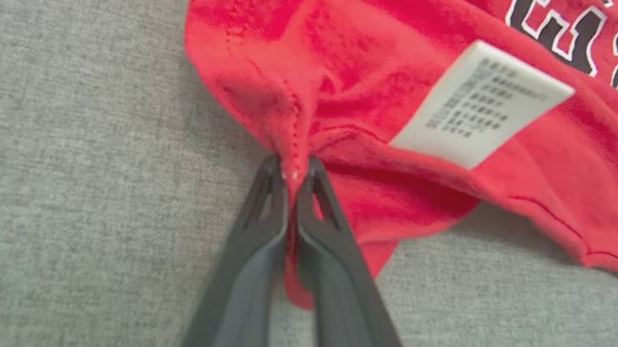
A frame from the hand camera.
Query: Under 270 mm from the camera, the spot at column 306, row 45?
Result: Yes
Query: Need the farther of the spot at column 387, row 230 and the spot at column 536, row 176 from the camera.
Result: The spot at column 536, row 176
Query: which is nearer, the spot at column 71, row 177 or the spot at column 376, row 41
Result: The spot at column 71, row 177
